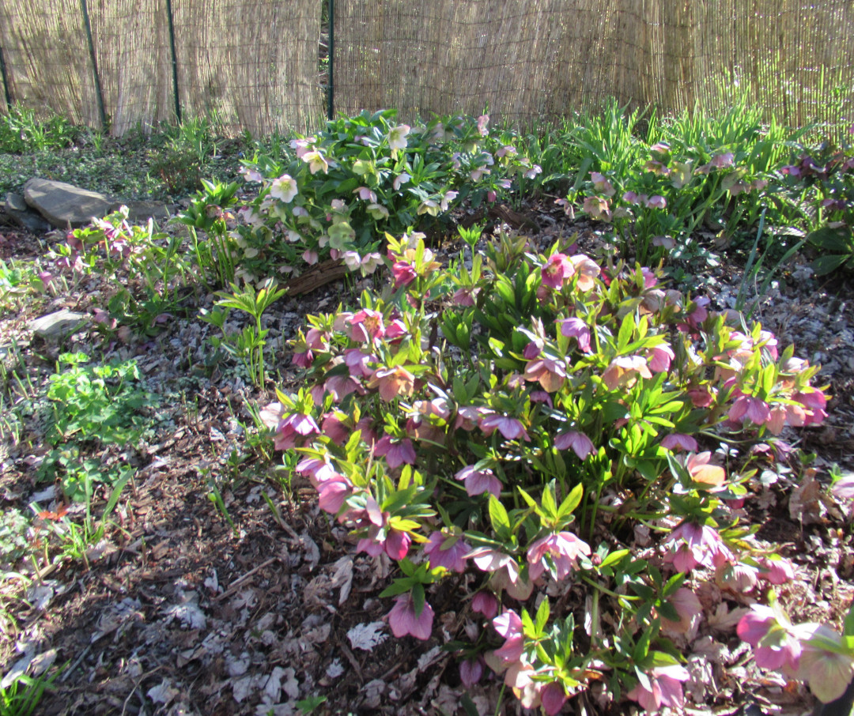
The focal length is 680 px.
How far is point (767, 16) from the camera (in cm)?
209.3
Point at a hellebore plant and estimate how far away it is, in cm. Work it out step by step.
Pixel: (546, 459)
Edge pixels: (299, 340), (786, 578)
Apparent span = √((786 - 299)² + (578 - 340)²) = 542 px
Actual span ≈ 64.4 cm
Distance = focal length × actual span / apparent span = 680 × 64.4 / 542 = 80.8 cm
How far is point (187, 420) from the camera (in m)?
1.284
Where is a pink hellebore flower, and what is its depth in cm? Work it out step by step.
Pixel: (557, 554)
Edge pixels: (529, 563), (587, 544)
Apparent span = √((587 - 529)² + (563 - 544)²) = 61 px
Actual span ≈ 6.2 cm
Distance = focal length × actual span / apparent span = 680 × 6.2 / 61 = 69.1 cm
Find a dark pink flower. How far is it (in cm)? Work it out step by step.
Pixel: (696, 548)
Edge pixels: (667, 541), (732, 553)
Apparent span = √((732 - 667)² + (553 - 541)²) = 66 px
Actual span ≈ 6.9 cm
Distance = focal length × actual span / apparent span = 680 × 6.9 / 66 = 71.1 cm
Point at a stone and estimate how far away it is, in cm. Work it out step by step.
Pixel: (65, 202)
Edge pixels: (24, 193), (108, 212)
Apparent span = √((108 - 24)² + (212 - 193)²) = 86 px
Actual span ≈ 28.5 cm
Distance = focal length × actual span / apparent span = 680 × 28.5 / 86 = 225.3 cm
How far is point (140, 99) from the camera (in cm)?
326.0
